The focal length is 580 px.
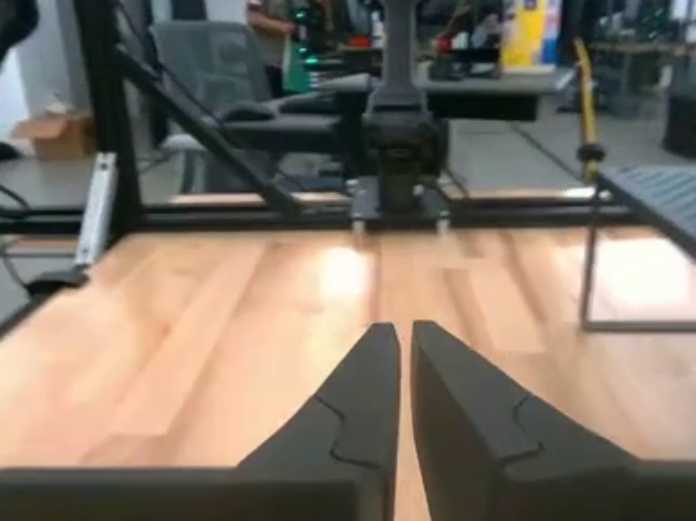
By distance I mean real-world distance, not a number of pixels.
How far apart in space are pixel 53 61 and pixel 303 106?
5542 millimetres

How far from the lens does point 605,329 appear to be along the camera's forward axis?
49.3 centimetres

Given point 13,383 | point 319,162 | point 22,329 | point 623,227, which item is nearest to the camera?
point 13,383

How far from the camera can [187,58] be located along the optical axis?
1.83 meters

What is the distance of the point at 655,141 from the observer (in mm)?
5316

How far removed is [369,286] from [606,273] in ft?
0.81

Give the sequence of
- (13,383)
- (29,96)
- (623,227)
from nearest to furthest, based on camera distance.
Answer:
(13,383)
(623,227)
(29,96)

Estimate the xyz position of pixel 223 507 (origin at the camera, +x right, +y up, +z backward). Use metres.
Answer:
(-0.007, -0.015, -0.035)

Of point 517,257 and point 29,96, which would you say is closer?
point 517,257

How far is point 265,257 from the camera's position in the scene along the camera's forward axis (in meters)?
0.68

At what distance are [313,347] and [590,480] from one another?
446 mm

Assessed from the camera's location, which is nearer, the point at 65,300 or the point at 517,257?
the point at 65,300

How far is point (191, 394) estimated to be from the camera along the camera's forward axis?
16.80 inches

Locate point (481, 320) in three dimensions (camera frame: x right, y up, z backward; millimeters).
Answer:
(118, -53, -519)

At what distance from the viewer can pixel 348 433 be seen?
0.07 m

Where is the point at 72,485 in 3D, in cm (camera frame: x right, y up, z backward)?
(-1.6, -1.4, -3.5)

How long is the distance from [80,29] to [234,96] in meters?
1.26

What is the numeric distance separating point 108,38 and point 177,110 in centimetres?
11.3

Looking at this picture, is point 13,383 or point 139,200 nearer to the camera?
point 13,383

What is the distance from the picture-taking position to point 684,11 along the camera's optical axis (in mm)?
5110

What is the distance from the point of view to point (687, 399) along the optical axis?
0.40 m

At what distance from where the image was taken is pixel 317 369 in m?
0.45

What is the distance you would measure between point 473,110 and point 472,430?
103.6cm
